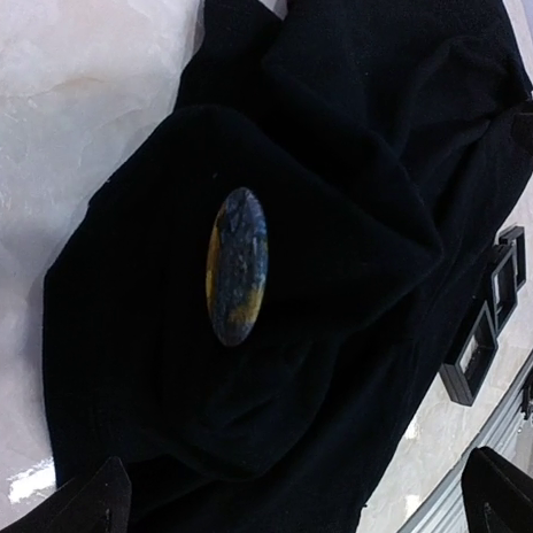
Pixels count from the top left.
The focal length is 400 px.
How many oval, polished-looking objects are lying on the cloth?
There is one oval object on the cloth.

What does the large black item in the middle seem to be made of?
It seems to be made of soft fabric.

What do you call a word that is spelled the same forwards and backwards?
A word spelled the same in both directions is called a palindrome.

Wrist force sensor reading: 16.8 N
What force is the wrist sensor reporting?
16.8 N

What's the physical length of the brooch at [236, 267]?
about 4.2 cm

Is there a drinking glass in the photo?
No, there isn't.

